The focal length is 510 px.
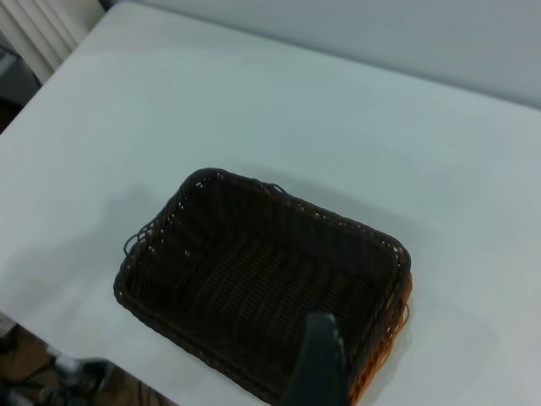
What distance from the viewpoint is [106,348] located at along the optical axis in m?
0.701

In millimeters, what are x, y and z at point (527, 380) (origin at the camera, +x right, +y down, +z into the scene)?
(288, 190, 570)

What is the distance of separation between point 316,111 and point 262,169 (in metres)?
0.132

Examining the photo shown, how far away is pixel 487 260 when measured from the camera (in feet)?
2.111

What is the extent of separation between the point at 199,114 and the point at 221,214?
0.230 meters

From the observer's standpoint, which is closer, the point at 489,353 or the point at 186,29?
the point at 489,353

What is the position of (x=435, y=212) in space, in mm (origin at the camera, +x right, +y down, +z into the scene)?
(226, 7, 689)

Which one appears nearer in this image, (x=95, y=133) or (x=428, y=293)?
(x=428, y=293)

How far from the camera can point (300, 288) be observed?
26.18 inches

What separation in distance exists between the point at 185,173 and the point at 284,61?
26.4 centimetres

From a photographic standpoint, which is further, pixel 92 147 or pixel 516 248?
pixel 92 147

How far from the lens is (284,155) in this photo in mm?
790

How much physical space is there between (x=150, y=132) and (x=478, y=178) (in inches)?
20.58

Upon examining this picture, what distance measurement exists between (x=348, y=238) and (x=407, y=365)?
0.165 meters

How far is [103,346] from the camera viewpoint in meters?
0.704

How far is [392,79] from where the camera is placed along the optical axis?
815 millimetres

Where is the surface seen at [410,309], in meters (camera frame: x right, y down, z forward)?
(0.177, 0.126, 0.634)

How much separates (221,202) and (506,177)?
0.382m

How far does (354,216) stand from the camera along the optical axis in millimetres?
713

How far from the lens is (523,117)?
73.1cm

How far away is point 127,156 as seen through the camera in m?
0.862
